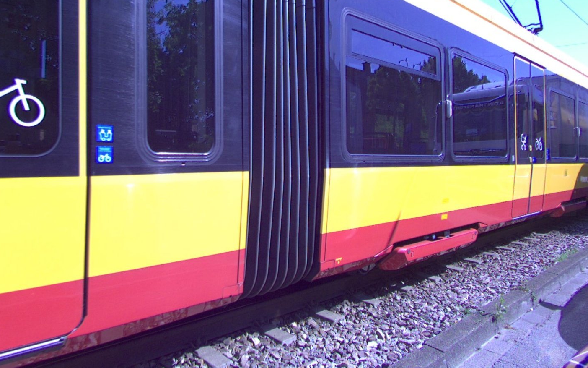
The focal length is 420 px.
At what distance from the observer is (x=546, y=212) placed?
8.02 metres

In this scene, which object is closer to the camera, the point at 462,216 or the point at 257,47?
the point at 257,47

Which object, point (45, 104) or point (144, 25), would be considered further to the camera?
point (144, 25)

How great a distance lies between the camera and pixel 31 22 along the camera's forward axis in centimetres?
180

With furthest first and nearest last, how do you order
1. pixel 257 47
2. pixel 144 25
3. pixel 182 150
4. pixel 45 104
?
pixel 257 47 → pixel 182 150 → pixel 144 25 → pixel 45 104

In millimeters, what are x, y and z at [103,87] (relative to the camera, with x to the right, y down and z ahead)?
(-952, -461, 1965)

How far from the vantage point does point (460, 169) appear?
16.9 feet

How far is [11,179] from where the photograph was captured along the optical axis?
1766 mm

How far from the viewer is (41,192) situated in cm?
185

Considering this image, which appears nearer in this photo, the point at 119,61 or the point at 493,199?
the point at 119,61

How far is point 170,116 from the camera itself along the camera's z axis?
8.14 feet

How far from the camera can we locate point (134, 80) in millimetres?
2200

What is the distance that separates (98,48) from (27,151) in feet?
2.22

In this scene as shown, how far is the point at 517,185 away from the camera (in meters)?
6.52

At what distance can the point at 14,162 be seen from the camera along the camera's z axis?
5.73 ft

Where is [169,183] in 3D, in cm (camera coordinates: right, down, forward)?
(-79, 0, 256)

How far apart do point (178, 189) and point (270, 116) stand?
2.72ft

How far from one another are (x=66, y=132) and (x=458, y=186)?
4400mm

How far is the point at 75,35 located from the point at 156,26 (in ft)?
1.97

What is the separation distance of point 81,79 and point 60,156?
1.25 ft

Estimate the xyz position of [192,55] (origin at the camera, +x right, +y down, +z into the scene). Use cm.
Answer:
(-66, -80, 258)

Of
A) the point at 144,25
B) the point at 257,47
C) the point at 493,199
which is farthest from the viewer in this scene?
the point at 493,199

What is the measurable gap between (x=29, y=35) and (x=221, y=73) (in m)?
1.22
